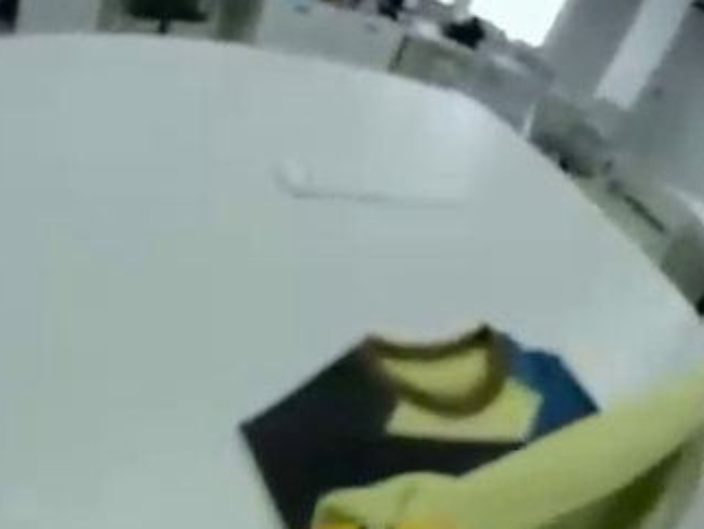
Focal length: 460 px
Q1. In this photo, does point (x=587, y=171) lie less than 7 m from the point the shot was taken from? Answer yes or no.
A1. Yes.

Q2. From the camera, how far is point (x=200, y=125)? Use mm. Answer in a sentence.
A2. The range from the camera to point (x=200, y=125) is 538 mm.

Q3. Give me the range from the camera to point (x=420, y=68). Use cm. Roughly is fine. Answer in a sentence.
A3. The z-distance from the camera to point (x=420, y=68) is 286 cm.

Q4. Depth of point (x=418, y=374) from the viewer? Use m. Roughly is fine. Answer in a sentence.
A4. Measured from the camera, point (x=418, y=374) is 0.33 m away.

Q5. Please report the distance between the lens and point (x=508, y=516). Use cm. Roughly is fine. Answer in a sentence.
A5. The distance from the camera to point (x=508, y=516) is 13 cm.

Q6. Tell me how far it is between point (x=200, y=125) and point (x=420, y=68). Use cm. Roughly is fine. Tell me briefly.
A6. Straight-line distance, point (x=200, y=125) to point (x=420, y=68): 266 cm.

